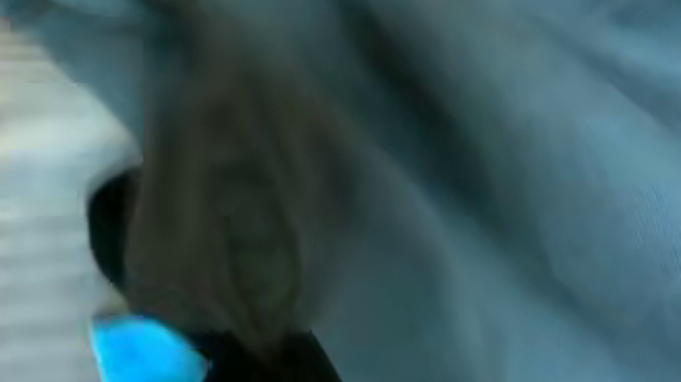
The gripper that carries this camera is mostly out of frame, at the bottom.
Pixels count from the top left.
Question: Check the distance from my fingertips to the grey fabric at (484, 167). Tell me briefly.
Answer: The grey fabric at (484, 167) is 4.2 inches away.

